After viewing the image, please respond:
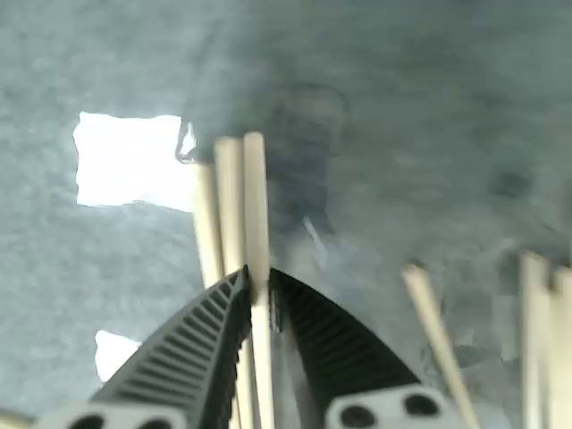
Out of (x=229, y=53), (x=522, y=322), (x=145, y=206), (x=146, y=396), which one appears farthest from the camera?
(x=522, y=322)

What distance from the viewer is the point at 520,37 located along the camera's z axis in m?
0.102

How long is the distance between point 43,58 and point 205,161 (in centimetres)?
4.8

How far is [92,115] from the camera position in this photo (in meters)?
0.111

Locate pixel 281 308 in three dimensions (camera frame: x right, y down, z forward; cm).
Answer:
(-0.1, 2.5, 11.1)

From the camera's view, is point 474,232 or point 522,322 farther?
point 522,322

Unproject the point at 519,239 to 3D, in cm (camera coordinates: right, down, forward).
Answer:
(7.9, 0.8, 13.6)

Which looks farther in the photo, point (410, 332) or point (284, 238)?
point (410, 332)

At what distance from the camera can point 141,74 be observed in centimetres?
10.5

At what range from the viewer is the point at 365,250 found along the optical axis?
137 mm

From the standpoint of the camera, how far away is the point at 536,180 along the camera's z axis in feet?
0.406

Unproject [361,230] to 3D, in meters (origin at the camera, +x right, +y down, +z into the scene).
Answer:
(0.025, 0.005, 0.133)

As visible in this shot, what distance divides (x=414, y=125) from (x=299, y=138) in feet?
0.106

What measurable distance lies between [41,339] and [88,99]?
0.101m

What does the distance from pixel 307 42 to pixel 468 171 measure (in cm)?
6.2

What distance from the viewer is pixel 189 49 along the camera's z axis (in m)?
0.102

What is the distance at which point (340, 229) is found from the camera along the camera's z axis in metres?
0.132

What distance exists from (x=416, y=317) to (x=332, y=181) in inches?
2.67

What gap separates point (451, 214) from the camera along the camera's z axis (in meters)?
0.130

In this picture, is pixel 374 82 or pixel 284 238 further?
pixel 284 238

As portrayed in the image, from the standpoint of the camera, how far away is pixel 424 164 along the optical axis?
4.74 inches

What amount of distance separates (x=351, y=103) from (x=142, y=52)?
5.6 cm

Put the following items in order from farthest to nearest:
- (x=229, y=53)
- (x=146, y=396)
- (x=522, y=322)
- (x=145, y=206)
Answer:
(x=522, y=322)
(x=145, y=206)
(x=229, y=53)
(x=146, y=396)
